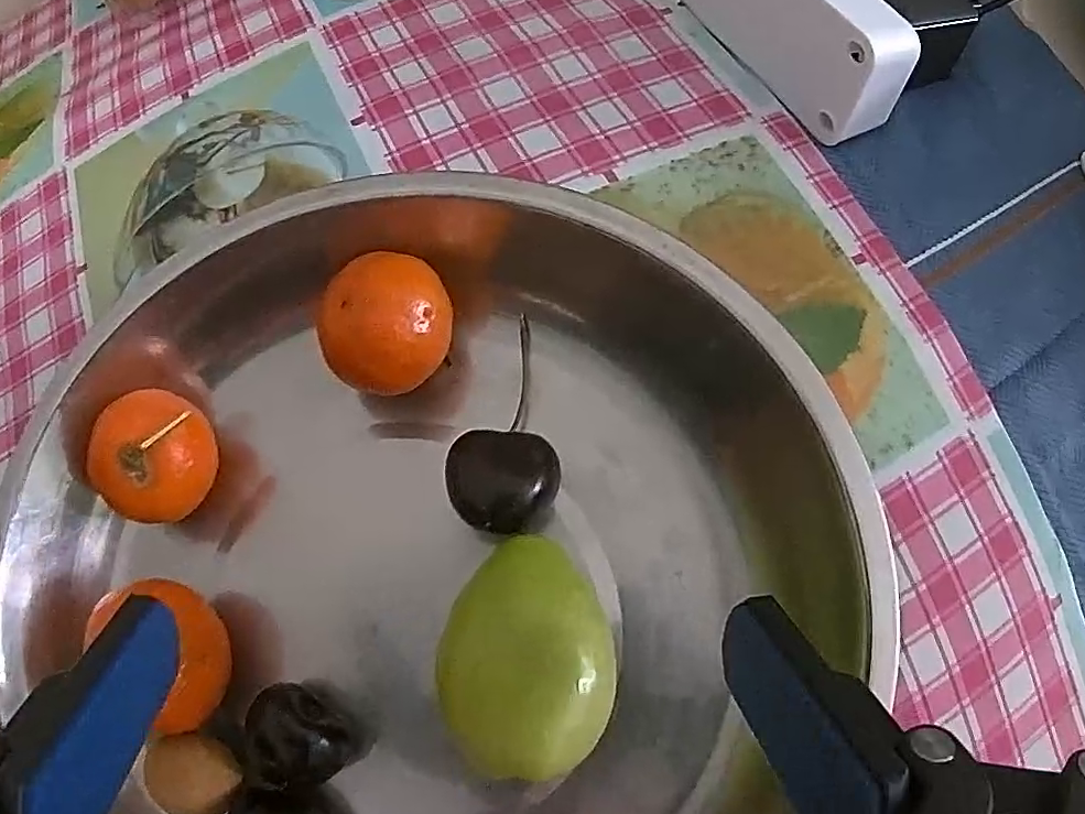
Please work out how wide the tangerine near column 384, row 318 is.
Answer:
0.03 metres
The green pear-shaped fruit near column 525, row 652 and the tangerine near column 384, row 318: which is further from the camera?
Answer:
the tangerine
